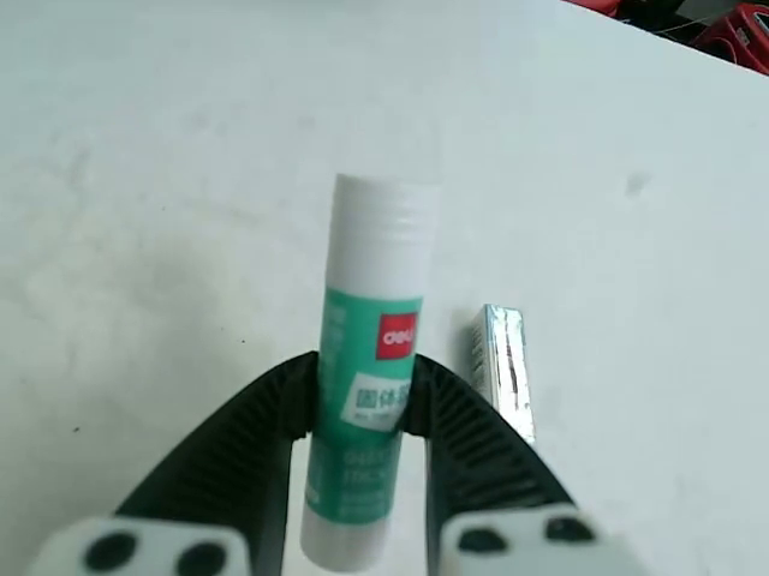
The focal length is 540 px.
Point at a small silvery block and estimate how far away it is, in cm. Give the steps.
Pixel: (505, 367)
Endpoints: (471, 379), (527, 372)
Apparent span = sqrt((527 - 471)**2 + (379 - 372)**2) = 56 px
True span ~ 2.1 cm
Distance = focal length * true span / apparent span = 540 * 2.1 / 56 = 20.2 cm
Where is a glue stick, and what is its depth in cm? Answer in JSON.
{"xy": [370, 396], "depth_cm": 11.8}
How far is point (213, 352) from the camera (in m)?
0.187
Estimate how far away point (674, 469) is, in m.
0.213
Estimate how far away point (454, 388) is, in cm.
11.9
